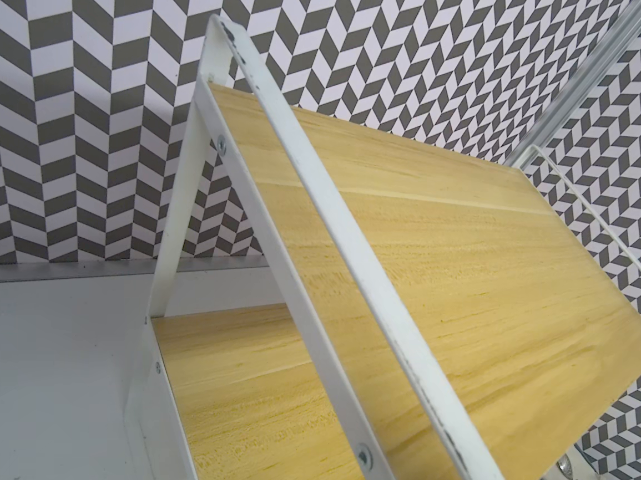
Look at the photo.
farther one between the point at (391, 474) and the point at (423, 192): the point at (423, 192)
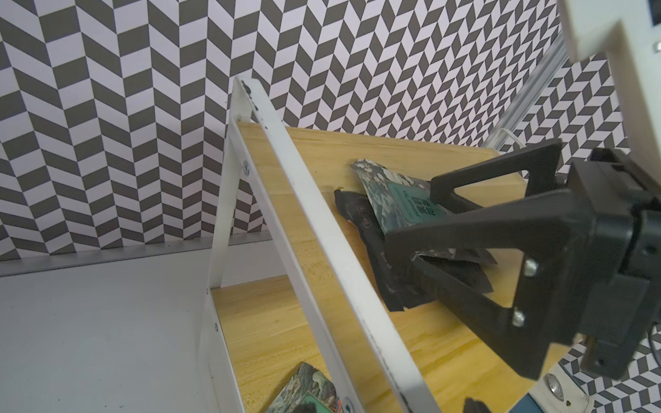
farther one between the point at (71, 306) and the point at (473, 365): the point at (71, 306)
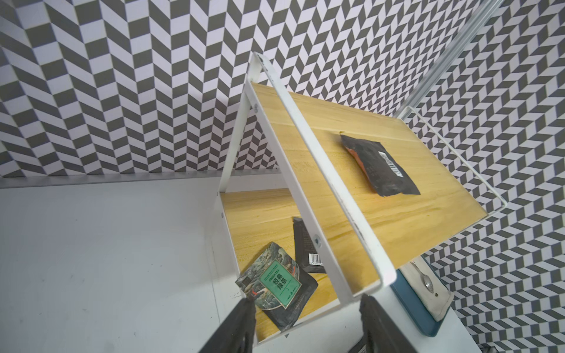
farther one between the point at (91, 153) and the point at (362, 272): the point at (91, 153)
